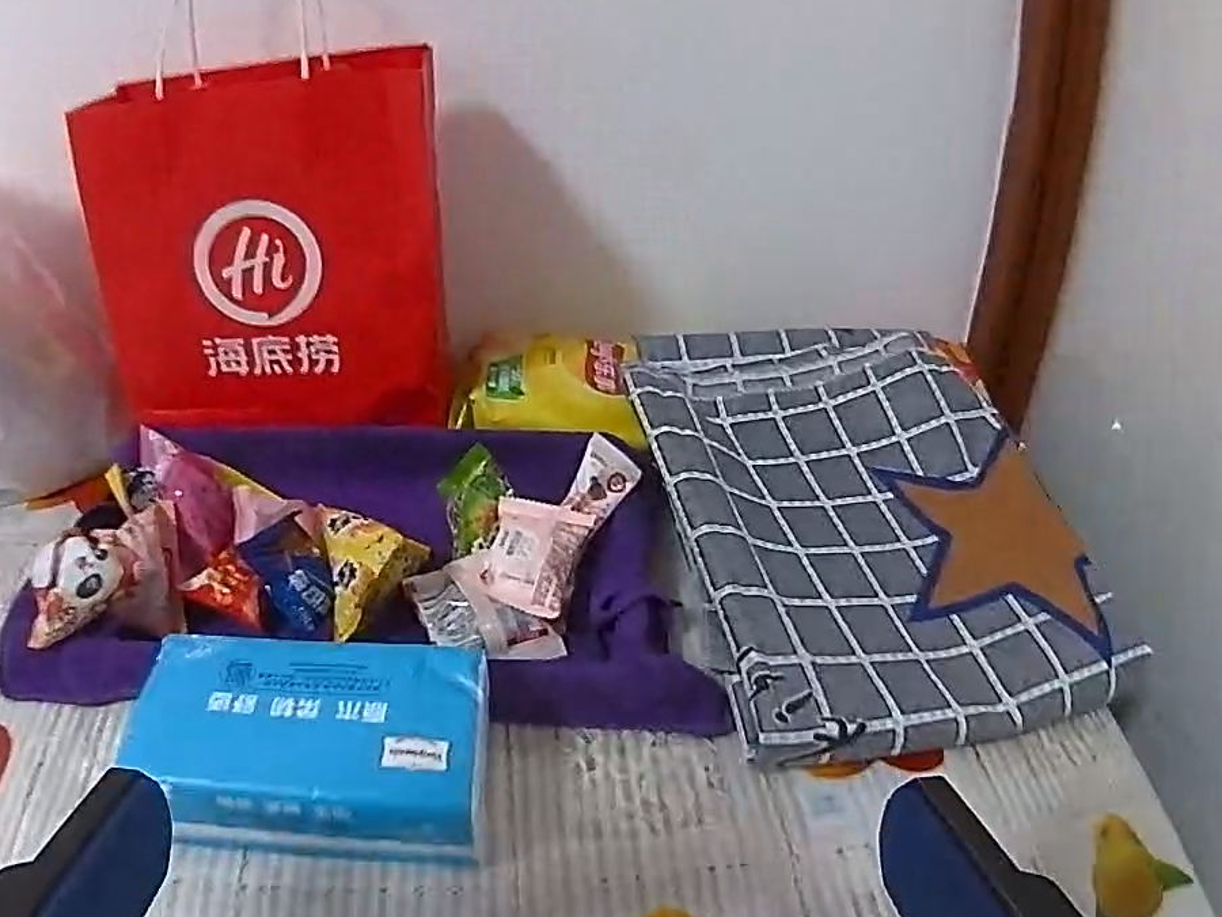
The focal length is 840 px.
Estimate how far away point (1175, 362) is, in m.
0.446
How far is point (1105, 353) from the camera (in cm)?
52.5
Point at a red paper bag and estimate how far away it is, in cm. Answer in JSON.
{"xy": [264, 212], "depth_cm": 46.1}
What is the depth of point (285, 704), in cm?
33.7
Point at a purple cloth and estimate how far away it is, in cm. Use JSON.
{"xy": [618, 678], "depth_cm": 39.0}
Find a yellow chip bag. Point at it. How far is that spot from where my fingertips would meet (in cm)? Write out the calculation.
Where the fingertips would meet: pixel (533, 768), depth ≈ 12.9 cm
Yellow chip bag: pixel (369, 554), depth ≈ 43.3 cm
Forward = object depth − fingertip depth = 43.3 − 12.9 = 30.4 cm
Right of the fingertips ≈ -8.3 cm
Down from the fingertips ≈ -2.8 cm
Straight-line distance = √(forward² + right² + down²) = √(30.4² + (-8.3)² + (-2.8)²) = 31.6 cm
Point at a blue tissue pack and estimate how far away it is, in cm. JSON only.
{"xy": [355, 751], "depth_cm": 32.1}
